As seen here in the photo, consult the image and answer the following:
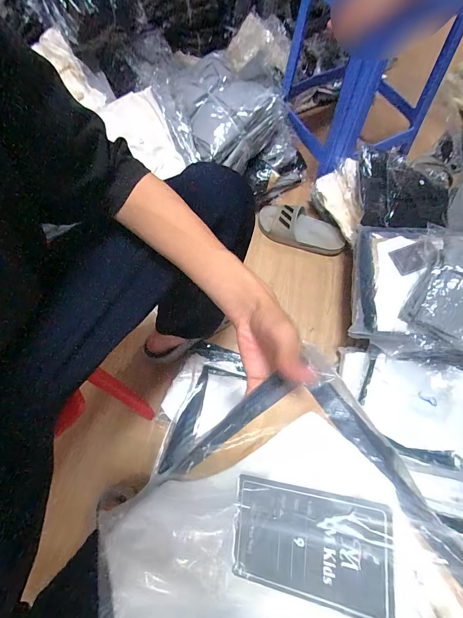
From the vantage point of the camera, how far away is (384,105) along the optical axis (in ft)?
4.066

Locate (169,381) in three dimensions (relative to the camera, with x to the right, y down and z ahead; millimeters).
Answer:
(-159, 186, 793)

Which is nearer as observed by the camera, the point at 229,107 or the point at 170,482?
the point at 170,482

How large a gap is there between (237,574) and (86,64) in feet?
3.686

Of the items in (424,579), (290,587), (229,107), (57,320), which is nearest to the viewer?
(424,579)

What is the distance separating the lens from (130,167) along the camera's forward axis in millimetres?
342

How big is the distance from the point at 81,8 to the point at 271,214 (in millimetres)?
717

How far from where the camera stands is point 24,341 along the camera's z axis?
1.356 ft

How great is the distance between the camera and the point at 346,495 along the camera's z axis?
0.647ft

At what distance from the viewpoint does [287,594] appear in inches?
7.70

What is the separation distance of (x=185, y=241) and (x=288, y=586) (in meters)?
0.294

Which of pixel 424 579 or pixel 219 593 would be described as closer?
pixel 424 579

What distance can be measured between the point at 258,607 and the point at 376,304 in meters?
0.610

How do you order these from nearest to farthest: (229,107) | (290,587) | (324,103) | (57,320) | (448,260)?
(290,587) → (57,320) → (448,260) → (229,107) → (324,103)

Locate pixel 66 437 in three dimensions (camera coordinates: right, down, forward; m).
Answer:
(-0.352, 0.275, 0.663)

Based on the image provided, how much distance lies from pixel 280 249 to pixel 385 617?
87.2 centimetres

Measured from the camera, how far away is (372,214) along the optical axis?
82.1cm

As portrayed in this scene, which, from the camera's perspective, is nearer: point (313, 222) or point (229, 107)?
point (229, 107)

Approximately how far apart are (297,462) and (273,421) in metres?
0.031

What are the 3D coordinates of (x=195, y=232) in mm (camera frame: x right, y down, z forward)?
(-37, -80, 327)

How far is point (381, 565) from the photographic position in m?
0.182

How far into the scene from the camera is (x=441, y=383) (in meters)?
0.631

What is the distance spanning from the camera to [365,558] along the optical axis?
0.187m
